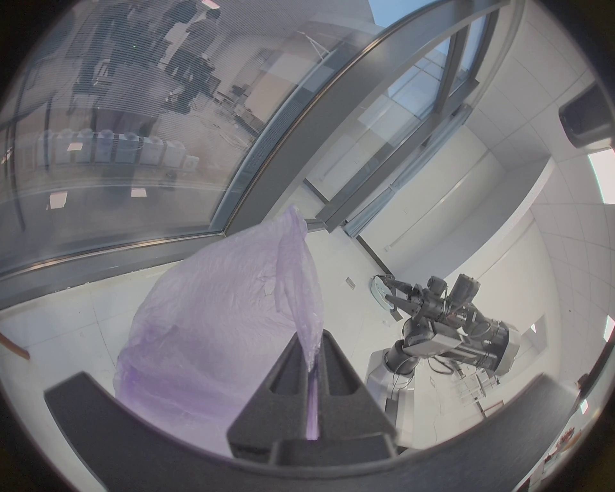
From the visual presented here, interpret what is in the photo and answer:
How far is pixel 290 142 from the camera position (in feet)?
1.89

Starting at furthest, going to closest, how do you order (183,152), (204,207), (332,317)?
1. (332,317)
2. (204,207)
3. (183,152)

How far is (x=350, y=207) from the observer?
194.2 cm

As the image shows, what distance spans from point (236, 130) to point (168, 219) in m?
0.41

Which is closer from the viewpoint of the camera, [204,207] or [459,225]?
[204,207]

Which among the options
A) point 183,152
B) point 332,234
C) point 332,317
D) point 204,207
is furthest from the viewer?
point 332,234

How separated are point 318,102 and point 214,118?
14.90 inches

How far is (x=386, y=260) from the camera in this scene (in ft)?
9.46

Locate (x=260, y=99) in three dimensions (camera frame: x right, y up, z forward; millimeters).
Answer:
(-145, 457, 400)

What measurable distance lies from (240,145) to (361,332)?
4.505ft

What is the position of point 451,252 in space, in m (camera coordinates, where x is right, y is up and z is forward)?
(2.418, -0.109, 2.247)

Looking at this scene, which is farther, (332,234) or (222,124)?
(332,234)

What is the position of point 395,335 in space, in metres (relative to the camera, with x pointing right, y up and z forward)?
(0.956, -0.972, 1.548)

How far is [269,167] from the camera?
63.1cm

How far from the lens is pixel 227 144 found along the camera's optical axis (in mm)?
466

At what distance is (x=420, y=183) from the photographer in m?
2.32

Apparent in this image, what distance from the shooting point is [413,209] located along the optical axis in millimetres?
2481

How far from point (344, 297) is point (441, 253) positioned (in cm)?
230.5

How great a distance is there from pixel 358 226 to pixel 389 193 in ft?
2.35

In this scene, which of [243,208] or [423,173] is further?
[423,173]

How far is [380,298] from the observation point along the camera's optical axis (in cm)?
177.4

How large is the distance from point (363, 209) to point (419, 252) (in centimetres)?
129.5

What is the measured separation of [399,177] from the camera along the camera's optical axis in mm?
2297
